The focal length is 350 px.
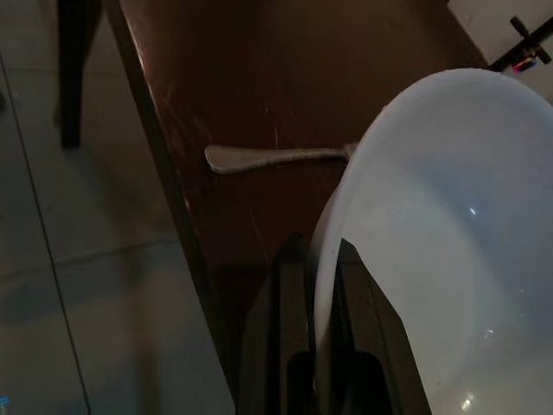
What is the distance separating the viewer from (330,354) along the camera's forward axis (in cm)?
7.2

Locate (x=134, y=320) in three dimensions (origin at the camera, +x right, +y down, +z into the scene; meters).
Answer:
(-0.337, 0.280, 0.830)

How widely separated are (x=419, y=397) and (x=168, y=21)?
11.46 inches

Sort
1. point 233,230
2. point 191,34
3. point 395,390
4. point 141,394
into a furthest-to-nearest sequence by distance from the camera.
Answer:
point 141,394, point 191,34, point 233,230, point 395,390

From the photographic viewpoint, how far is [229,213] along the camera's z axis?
0.691ft

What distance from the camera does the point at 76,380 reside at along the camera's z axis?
2.416 ft

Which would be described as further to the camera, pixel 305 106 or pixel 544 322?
pixel 305 106

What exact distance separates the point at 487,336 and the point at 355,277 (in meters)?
0.107

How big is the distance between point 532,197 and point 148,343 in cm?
86.4

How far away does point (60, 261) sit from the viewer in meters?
0.811

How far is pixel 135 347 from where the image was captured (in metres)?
0.811

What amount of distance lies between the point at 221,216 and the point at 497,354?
0.149 metres

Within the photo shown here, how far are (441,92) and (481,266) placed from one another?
0.294 feet

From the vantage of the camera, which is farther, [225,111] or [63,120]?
[63,120]

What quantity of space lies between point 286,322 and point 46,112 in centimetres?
108.3

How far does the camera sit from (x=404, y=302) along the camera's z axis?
0.132 m

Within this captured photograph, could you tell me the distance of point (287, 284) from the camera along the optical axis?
7.5cm

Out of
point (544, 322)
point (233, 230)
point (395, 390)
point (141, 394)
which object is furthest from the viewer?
point (141, 394)

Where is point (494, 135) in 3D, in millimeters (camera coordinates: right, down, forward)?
(82, -25, 130)

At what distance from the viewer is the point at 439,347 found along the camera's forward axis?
0.137 metres

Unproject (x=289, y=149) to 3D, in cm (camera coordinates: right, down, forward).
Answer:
(1.1, -4.1, 26.3)

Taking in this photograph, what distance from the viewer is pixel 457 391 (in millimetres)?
136

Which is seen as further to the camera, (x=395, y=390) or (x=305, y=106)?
(x=305, y=106)
